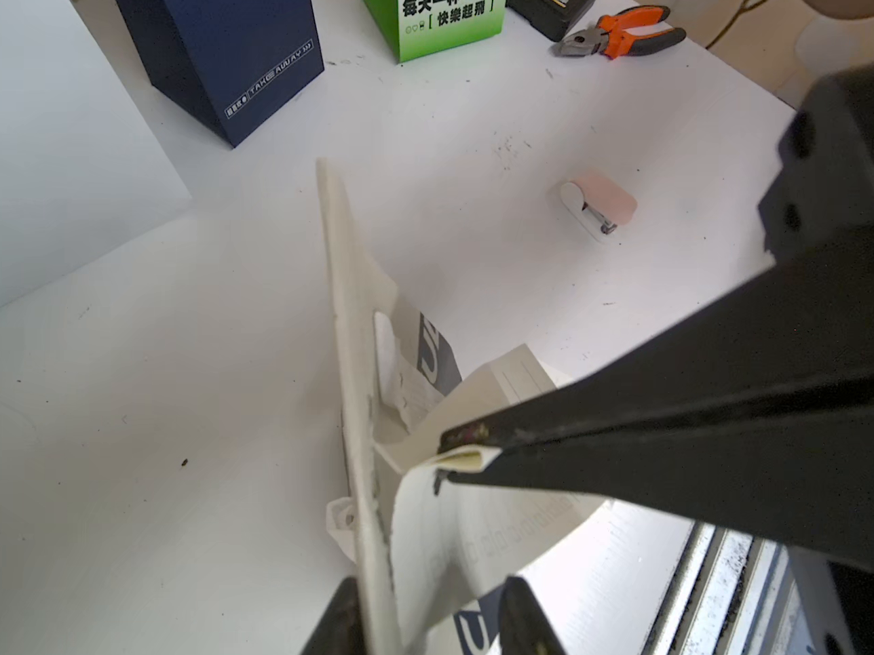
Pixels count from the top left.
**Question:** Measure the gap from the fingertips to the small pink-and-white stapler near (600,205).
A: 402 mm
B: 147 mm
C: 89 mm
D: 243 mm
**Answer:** A: 402 mm

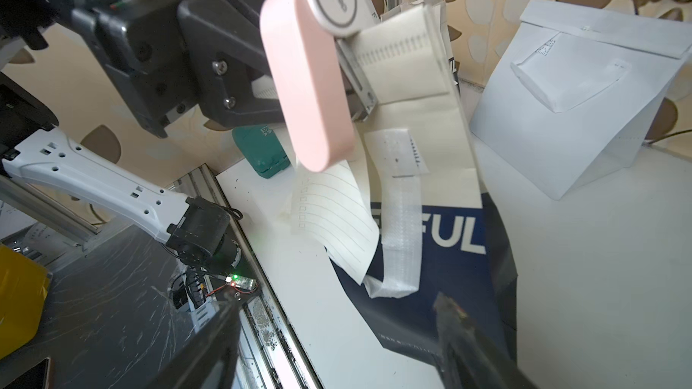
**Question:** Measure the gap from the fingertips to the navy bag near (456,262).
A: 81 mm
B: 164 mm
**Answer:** A: 81 mm

